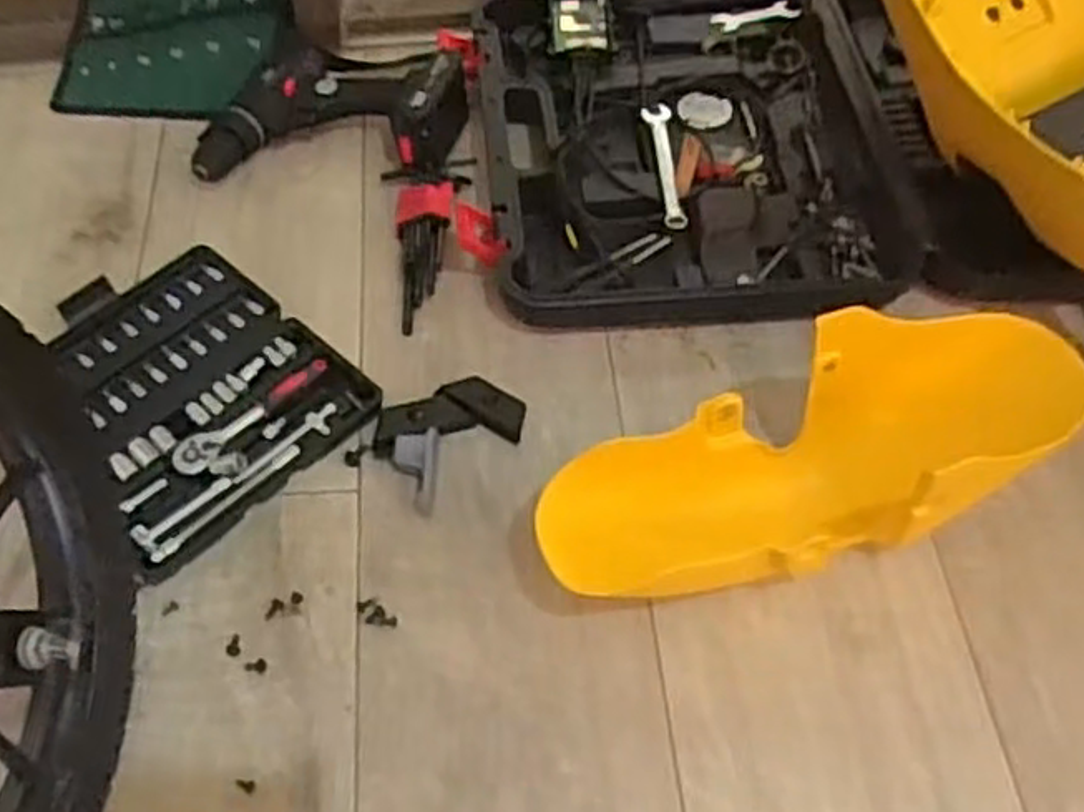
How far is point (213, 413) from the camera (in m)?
0.85
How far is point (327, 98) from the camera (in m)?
0.97
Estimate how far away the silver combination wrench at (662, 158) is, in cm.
94.1
